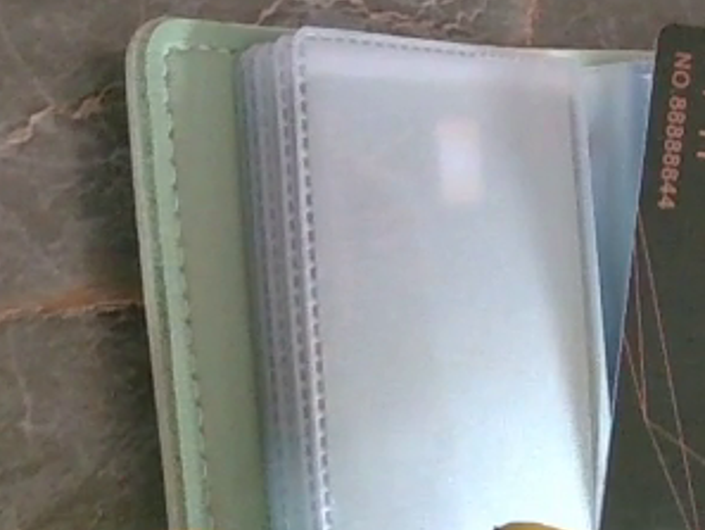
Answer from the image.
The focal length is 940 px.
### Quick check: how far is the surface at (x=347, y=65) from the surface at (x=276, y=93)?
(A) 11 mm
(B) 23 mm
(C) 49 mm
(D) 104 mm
A

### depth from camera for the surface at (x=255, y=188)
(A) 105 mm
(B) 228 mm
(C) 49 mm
A

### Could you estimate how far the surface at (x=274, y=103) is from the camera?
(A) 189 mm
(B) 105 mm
B

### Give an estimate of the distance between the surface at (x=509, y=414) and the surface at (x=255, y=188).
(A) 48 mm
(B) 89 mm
A

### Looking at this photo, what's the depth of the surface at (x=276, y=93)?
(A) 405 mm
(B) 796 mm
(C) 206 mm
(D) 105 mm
D

